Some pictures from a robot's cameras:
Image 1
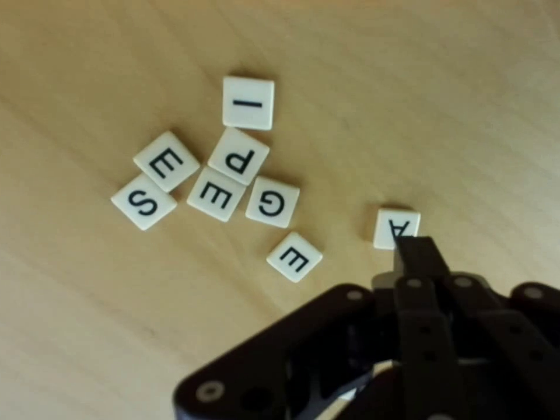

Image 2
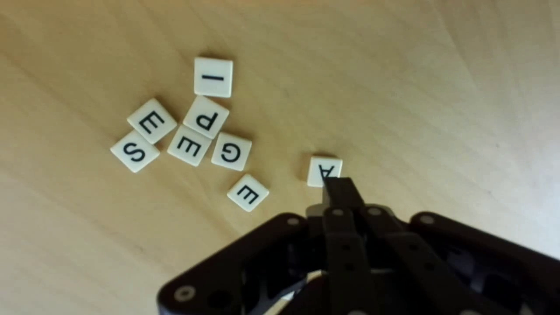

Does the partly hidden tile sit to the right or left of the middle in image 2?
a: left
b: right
a
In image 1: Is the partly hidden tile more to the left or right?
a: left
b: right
a
